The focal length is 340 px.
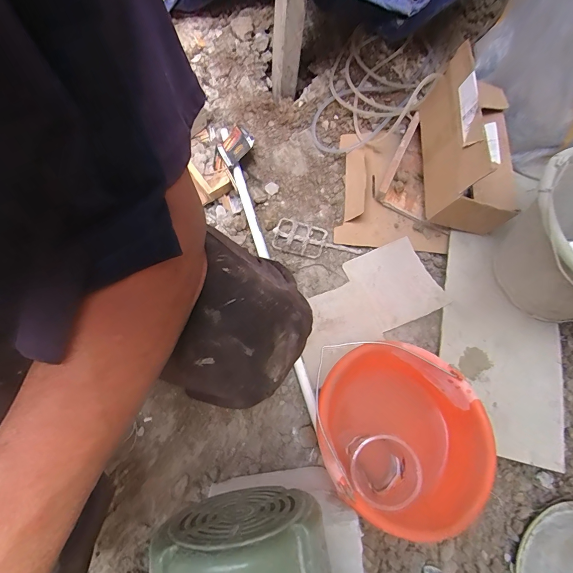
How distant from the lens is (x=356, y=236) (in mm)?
737

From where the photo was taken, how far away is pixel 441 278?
73.8 centimetres

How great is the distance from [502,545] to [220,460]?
523 mm

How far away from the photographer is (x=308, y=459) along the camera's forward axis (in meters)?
0.595

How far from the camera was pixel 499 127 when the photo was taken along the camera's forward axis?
72.7 cm

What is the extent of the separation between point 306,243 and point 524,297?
17.20 inches

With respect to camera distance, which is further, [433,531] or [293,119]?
[293,119]

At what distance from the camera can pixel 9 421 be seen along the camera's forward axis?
0.589ft

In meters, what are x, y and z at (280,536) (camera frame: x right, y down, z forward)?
(-0.005, 0.204, 0.275)

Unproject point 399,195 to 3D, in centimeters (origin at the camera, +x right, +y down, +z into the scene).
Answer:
(25.8, -20.8, 77.2)

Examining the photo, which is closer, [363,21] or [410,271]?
[410,271]

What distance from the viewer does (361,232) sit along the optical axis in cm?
74.8

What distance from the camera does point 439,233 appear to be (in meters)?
0.741

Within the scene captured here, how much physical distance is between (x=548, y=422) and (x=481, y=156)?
0.479 m

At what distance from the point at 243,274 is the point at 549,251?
0.504 metres

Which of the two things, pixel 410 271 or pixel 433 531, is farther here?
pixel 410 271

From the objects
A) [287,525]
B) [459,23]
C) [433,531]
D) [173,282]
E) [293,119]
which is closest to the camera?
[173,282]

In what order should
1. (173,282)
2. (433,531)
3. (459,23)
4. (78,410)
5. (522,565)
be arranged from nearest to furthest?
(78,410) < (173,282) < (433,531) < (522,565) < (459,23)

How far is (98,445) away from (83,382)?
3.7 cm

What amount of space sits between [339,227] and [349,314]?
0.206 metres

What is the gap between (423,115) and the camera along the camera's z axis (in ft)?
2.763

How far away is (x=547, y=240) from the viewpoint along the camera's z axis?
0.520m

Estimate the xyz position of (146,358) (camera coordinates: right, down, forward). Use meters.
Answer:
(-0.090, 0.046, 0.217)
